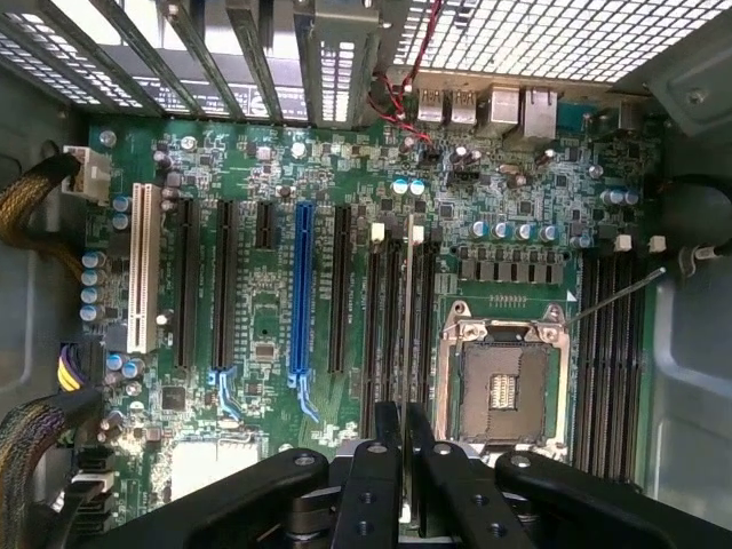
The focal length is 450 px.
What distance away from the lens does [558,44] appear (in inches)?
7.18

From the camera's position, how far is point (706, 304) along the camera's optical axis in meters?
0.23

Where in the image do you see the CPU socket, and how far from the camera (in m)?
(504, 382), 0.255 m

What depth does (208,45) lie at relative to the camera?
0.16 metres

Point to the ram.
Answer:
(410, 309)

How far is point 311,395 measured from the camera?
0.25 m

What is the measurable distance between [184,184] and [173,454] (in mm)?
146

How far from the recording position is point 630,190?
0.26 metres

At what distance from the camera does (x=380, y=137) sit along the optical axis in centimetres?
24.9

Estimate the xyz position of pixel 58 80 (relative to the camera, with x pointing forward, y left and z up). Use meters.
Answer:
(0.193, 0.133, 0.086)

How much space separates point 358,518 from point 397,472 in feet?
0.07

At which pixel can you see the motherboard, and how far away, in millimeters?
(263, 170), 244 millimeters

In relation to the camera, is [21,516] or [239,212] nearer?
[21,516]

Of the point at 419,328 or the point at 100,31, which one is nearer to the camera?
the point at 100,31

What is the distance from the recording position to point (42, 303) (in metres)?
0.21

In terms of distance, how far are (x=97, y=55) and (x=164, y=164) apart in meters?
0.07

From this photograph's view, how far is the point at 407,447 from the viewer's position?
123mm

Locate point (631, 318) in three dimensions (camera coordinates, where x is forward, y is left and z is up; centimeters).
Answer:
(25.9, -15.5, -2.3)

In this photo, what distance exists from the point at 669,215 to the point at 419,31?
0.599 feet

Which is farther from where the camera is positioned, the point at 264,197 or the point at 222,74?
the point at 264,197
